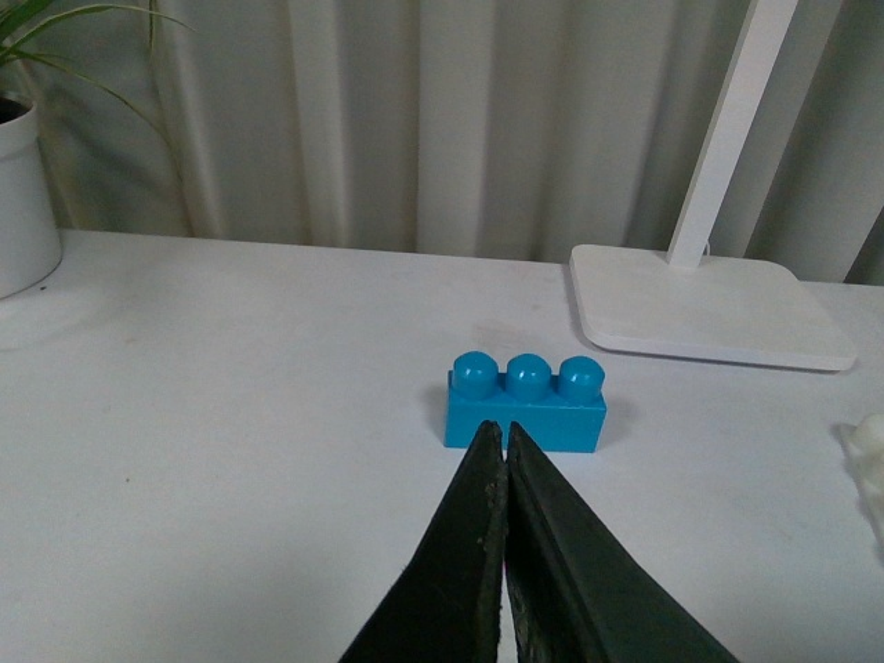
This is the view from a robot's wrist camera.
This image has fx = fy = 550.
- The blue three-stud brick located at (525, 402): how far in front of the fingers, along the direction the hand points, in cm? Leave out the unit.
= 19.5
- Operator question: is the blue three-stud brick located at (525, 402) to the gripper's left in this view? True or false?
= False.
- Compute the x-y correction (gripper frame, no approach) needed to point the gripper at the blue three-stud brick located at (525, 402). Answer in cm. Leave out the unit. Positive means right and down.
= [4.2, 13.6]
